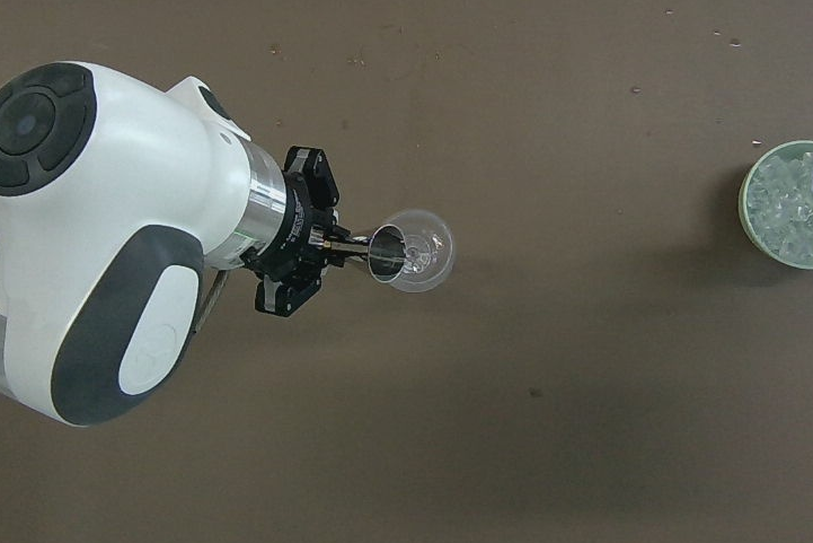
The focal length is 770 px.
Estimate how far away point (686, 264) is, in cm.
84.6
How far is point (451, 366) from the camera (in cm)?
83.8
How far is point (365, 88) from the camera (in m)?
0.87
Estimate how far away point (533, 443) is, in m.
0.83
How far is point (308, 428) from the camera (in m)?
0.83
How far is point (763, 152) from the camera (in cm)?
83.8
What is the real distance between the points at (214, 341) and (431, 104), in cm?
35.4
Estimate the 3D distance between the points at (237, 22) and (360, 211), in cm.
25.9
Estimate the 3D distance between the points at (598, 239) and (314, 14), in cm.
40.8
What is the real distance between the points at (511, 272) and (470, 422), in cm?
16.7
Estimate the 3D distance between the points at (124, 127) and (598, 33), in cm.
64.7
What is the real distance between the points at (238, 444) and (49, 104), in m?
0.56
